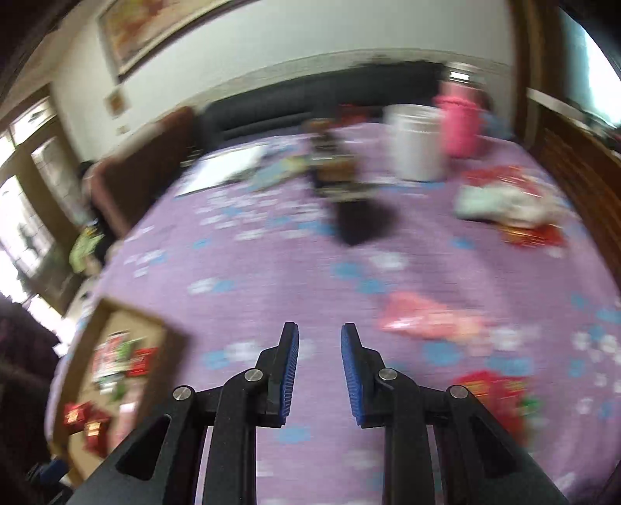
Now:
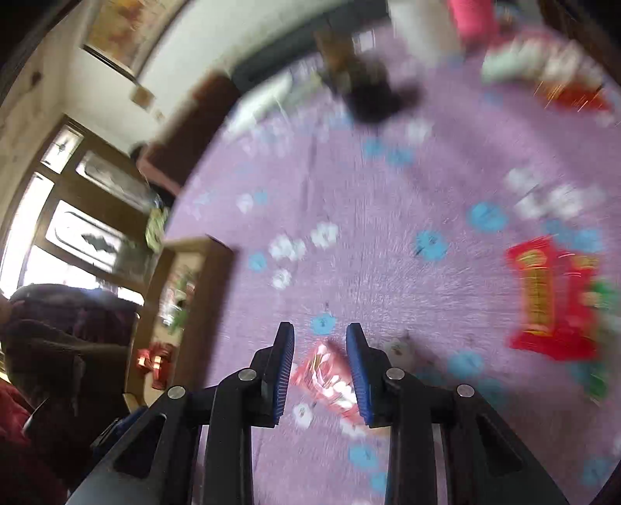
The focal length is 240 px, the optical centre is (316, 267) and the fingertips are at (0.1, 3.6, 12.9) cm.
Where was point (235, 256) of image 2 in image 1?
[188, 343]
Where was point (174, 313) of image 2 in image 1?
[115, 381]
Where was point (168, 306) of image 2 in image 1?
[105, 368]
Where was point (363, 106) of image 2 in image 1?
[343, 219]
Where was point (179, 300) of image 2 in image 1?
[122, 370]
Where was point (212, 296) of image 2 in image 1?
[160, 380]
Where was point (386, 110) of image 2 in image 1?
[364, 232]
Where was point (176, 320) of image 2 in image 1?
[117, 390]
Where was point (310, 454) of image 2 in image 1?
out of view
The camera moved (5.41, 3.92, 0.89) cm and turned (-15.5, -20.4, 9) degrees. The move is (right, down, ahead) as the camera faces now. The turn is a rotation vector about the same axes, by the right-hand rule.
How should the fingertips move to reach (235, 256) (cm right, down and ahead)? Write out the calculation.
Match in image 1: (188, 343)
Lens distortion: too large to triangulate
Depth by eye ≈ 26.3 cm
Right of the camera ≈ -9.4 cm
Down from the camera ≈ -1.3 cm
Offset = (right, down, depth) − fingertips = (-9.4, -1.3, 26.3) − (0.1, 3.6, 12.9) = (-9.5, -4.9, 13.4) cm
Between the fingers? no
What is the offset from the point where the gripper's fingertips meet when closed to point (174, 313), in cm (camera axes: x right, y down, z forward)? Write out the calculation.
Match in image 1: (115, 381)
Lens distortion: too large to triangulate
Depth by eye ≈ 27.5 cm
Right of the camera ≈ -19.1 cm
Down from the camera ≈ 6.1 cm
Offset = (right, down, depth) − fingertips = (-19.1, 6.1, 27.5) − (0.1, 3.6, 12.9) = (-19.2, 2.5, 14.6) cm
Between the fingers? no
